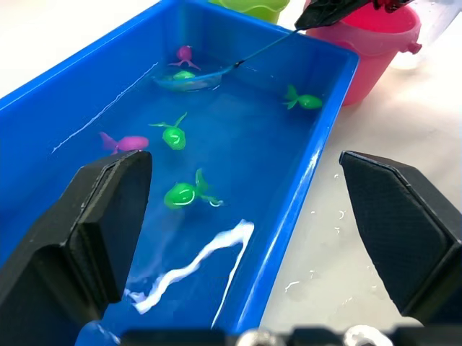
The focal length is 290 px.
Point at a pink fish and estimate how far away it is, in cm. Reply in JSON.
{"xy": [128, 143], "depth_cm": 23.0}
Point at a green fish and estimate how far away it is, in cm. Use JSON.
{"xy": [182, 194], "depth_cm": 21.3}
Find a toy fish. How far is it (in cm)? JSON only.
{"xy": [174, 136], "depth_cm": 23.4}
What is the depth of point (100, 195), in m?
0.063
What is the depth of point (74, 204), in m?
0.060
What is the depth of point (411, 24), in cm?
27.5
